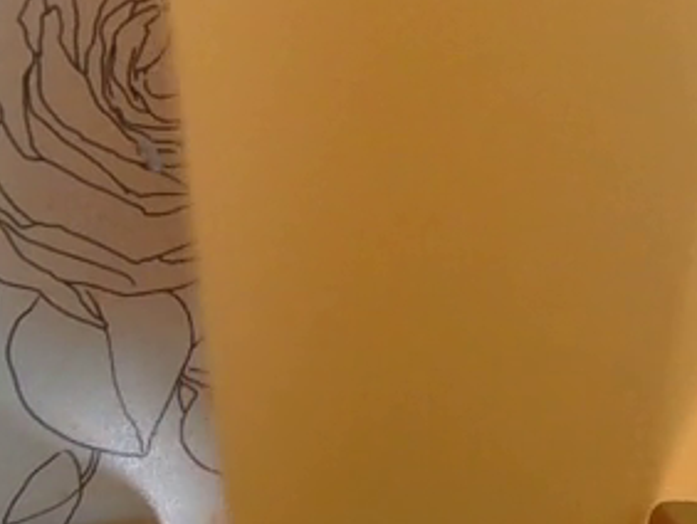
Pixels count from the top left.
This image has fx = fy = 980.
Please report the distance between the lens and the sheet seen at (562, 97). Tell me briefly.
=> Estimated at 3.3 inches.
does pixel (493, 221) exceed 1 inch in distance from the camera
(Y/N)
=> Y.
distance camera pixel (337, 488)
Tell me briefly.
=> Looks like 3.8 inches.
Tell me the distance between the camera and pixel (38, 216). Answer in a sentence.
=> It's roughly 3.1 inches from the lens.
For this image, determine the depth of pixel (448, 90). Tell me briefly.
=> Maybe 3.2 inches.
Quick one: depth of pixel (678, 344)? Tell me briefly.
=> Somewhere near 4.0 inches.
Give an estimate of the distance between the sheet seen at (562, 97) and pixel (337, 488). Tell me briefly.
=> ~1.7 inches
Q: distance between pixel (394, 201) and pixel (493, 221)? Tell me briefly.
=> ~0.4 inches
